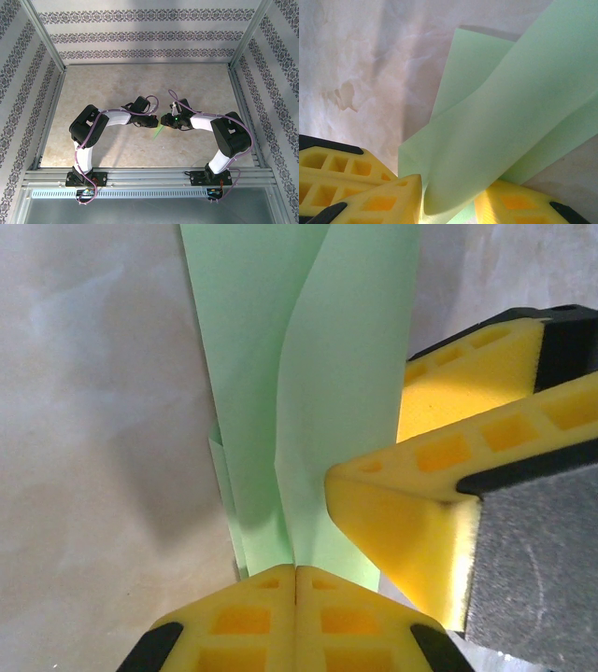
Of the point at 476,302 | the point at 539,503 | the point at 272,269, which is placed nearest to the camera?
the point at 539,503

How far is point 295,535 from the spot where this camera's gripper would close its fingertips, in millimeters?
14

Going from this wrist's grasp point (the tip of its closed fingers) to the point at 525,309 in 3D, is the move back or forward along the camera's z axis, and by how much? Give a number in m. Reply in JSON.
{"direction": "forward", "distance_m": 0.018}

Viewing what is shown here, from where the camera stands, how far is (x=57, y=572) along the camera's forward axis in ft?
0.238

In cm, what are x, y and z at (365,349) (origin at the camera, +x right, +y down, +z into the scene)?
(2.2, -3.1, 11.0)

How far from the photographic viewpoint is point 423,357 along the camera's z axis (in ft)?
0.384

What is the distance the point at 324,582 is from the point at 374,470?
2.7 cm

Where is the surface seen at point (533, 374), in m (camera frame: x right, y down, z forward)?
(0.066, -0.021, 0.100)

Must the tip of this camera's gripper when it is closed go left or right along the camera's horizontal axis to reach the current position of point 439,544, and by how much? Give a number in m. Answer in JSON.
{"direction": "right", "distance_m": 0.024}

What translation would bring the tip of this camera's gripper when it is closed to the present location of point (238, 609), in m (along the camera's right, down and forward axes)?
(-0.011, -0.003, -0.021)

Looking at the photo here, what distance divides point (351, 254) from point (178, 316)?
5.8cm

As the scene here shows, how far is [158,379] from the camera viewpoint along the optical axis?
8.3 cm

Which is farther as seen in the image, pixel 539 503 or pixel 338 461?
pixel 338 461

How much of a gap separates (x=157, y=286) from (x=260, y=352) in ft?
0.097

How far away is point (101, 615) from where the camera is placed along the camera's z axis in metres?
0.078

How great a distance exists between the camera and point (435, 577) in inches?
2.65

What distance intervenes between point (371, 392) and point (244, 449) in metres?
0.042

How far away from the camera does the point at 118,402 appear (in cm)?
7.8

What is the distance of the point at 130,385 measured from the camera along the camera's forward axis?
3.11 inches

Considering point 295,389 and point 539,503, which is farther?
point 295,389

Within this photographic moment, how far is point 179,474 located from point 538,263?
0.240 metres

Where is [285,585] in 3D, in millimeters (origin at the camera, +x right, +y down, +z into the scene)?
(-1, 29, 80)

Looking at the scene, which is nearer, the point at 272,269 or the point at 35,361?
the point at 35,361

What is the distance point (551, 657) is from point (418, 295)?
12.3 cm

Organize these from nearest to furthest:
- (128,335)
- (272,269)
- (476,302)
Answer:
(128,335), (272,269), (476,302)

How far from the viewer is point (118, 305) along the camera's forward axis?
7.7 cm

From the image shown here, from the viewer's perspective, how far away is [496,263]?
0.180 meters
